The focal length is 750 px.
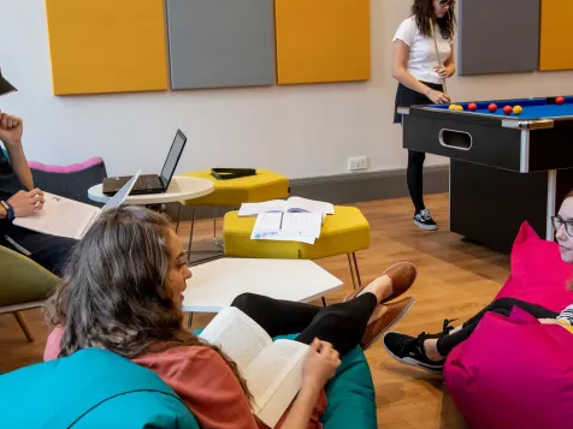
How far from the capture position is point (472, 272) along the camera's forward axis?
400 centimetres

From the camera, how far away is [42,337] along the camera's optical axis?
128 inches

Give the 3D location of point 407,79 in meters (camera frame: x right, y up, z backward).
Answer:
(0.77, 0.87, -4.86)

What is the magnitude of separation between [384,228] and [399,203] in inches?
31.9

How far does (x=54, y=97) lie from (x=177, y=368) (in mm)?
3695

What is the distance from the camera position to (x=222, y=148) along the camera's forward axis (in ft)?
17.2

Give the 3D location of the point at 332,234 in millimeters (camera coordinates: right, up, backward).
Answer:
(191, -85, -3147)

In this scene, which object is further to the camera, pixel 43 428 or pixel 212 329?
pixel 212 329

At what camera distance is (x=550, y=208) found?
3893 mm

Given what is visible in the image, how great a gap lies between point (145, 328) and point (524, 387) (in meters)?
1.09

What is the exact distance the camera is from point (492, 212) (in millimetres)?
4355

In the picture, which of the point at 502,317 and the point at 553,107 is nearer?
the point at 502,317

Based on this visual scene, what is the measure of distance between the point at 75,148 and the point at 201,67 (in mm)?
1006

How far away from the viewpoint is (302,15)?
525 centimetres

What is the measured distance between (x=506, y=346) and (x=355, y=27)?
148 inches

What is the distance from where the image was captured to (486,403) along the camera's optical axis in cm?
214

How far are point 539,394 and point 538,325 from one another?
0.20m

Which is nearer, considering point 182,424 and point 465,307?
point 182,424

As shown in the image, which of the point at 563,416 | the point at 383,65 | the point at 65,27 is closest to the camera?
the point at 563,416

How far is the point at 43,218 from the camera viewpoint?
264 centimetres

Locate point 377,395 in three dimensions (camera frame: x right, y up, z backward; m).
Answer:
(0.31, -0.63, -2.65)

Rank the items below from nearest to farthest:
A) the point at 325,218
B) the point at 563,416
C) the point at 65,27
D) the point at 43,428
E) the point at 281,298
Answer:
the point at 43,428 < the point at 563,416 < the point at 281,298 < the point at 325,218 < the point at 65,27

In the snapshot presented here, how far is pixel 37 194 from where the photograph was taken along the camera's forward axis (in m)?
2.69
